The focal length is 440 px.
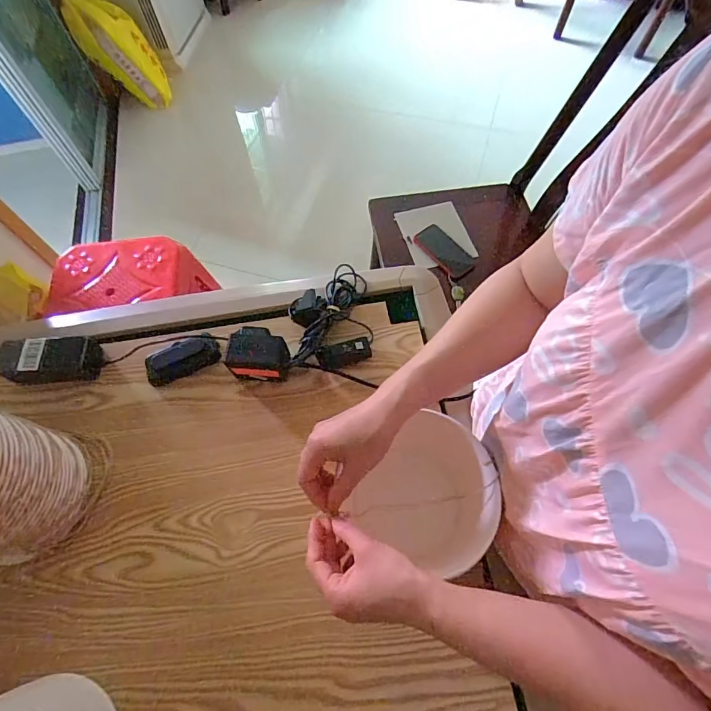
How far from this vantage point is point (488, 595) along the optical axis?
0.38m

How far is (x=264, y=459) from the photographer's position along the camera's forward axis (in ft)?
1.96

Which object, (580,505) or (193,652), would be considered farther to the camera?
(193,652)

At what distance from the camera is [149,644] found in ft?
1.67

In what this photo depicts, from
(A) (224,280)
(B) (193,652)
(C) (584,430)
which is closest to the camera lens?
(C) (584,430)

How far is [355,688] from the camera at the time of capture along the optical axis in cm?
49.4

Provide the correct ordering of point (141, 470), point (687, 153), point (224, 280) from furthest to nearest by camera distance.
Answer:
1. point (224, 280)
2. point (141, 470)
3. point (687, 153)

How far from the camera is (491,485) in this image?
0.46 meters

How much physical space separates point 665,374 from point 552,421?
0.09 meters

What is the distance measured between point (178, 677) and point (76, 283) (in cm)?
80.7

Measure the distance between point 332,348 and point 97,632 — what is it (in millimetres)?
446

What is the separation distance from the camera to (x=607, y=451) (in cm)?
29.3

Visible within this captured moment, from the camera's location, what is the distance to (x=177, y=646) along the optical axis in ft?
1.67

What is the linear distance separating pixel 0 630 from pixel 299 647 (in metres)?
0.36

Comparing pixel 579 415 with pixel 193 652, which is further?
pixel 193 652

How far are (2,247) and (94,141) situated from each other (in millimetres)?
1052

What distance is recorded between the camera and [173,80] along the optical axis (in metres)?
2.26

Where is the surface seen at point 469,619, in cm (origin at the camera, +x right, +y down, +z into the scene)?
(8.7, 20.3, 35.3)

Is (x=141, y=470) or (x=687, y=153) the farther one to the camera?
(x=141, y=470)

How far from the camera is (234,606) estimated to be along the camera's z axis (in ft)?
1.73

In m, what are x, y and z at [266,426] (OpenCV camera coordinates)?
(-0.127, 0.098, 0.611)

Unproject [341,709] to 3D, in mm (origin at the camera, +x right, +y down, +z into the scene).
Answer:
(-17, 377, 486)

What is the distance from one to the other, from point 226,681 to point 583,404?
0.48 meters
